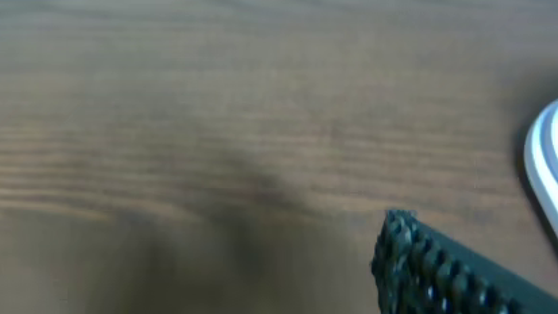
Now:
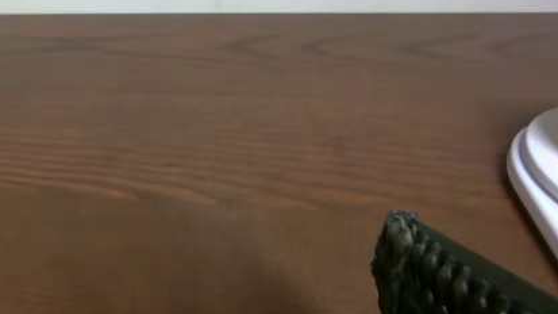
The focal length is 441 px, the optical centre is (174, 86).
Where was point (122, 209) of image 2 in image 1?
[98, 235]
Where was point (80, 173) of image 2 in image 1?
[47, 189]
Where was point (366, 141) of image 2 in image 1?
[368, 125]
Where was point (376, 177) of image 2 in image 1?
[379, 174]
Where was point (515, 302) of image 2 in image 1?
on the gripper
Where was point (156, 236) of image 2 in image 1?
[139, 270]
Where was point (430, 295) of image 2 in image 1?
on the gripper
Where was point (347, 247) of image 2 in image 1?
[351, 271]
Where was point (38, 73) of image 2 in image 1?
out of view
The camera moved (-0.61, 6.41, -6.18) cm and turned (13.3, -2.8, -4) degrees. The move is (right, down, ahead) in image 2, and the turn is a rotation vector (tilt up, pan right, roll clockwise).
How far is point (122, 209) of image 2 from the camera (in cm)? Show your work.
Match in image 1: (98, 235)
Lens distortion: small
With the camera's turn undone = (98, 235) rotated by (-13.3, 2.8, 4) degrees = (98, 353)
Shift in y = 353 − 209 = 144 px
Pixels from centre = 353 − 86 = 267 px
Depth = (focal length × move down − pixels from centre × move ahead) / shift = (441 × 6.41 − 267 × (-6.18)) / 144 = (2826.81 − (-1650.06)) / 144 = 4476.87 / 144 = 31.1 cm
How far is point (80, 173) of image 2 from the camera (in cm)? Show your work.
Match in image 1: (47, 189)
Lens distortion: small
With the camera's turn undone = (47, 189) rotated by (-13.3, 2.8, 4) degrees = (49, 293)
Shift in y = 293 − 173 = 120 px
Pixels from centre = 293 − 86 = 207 px
Depth = (focal length × move down − pixels from centre × move ahead) / shift = (441 × 6.41 − 207 × (-6.18)) / 120 = (2826.81 − (-1279.26)) / 120 = 4106.07 / 120 = 34.2 cm
